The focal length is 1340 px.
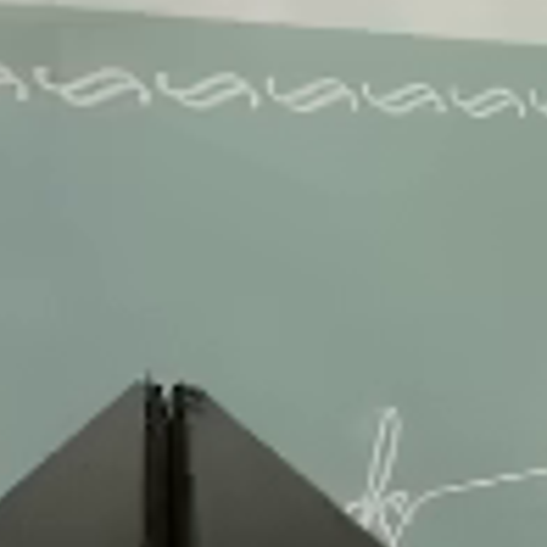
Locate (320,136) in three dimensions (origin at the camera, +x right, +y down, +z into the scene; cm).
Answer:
(1.3, -3.8, 37.6)

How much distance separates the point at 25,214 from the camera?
31.5 centimetres

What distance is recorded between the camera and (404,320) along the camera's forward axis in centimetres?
39.5

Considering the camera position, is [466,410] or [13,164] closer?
[13,164]

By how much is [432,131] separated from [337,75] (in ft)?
0.13

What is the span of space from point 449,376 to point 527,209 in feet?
0.21

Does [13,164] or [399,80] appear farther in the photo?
[399,80]

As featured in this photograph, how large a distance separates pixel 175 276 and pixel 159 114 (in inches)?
1.64

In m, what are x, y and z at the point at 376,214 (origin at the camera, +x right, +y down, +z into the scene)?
(0.030, -0.017, 0.390)

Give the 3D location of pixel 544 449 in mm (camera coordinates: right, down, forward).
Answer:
(85, 55, 432)

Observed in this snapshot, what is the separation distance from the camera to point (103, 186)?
1.082 feet

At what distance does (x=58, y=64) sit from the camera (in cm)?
32.3

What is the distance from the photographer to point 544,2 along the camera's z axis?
1.438 ft

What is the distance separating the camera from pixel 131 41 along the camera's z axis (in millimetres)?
336

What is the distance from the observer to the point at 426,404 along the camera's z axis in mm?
400

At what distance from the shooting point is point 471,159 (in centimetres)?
41.5

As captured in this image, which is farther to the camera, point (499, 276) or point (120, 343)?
point (499, 276)

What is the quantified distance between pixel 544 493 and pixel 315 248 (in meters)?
0.12

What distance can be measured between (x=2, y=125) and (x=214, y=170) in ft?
0.21

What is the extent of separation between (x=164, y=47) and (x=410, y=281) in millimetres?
106

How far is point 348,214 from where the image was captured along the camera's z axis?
38.2 cm
